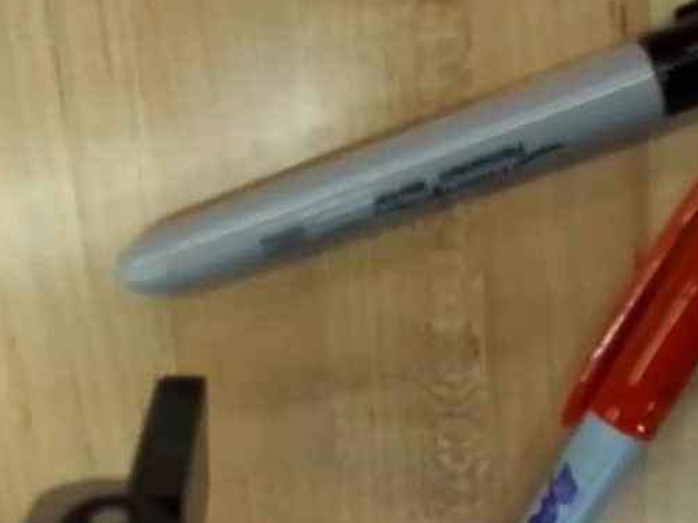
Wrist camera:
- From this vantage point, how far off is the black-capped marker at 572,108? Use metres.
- Approx. 0.151 metres.
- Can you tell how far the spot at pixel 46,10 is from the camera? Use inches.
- Approx. 6.3 inches.
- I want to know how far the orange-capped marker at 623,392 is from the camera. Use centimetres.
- Approx. 16.3 centimetres.
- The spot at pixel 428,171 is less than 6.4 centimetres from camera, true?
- No.
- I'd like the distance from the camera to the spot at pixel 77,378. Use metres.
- Approx. 0.175 metres.
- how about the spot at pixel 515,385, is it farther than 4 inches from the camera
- Yes.
